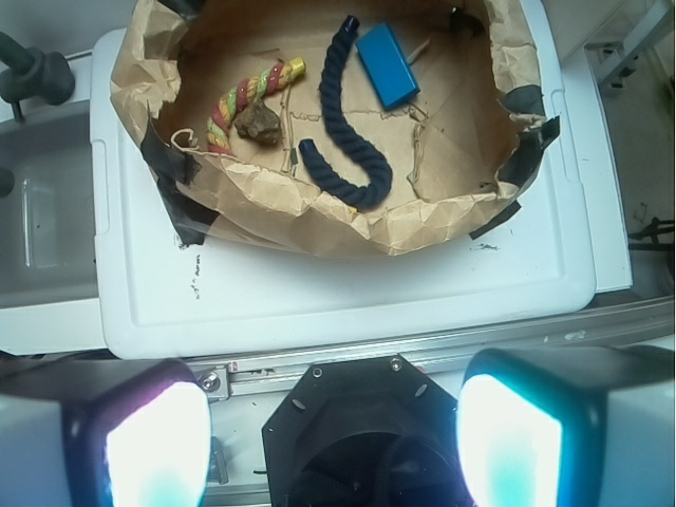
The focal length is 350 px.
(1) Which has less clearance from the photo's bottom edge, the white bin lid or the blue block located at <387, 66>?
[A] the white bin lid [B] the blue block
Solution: A
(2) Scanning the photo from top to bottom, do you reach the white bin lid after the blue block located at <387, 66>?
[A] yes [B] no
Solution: A
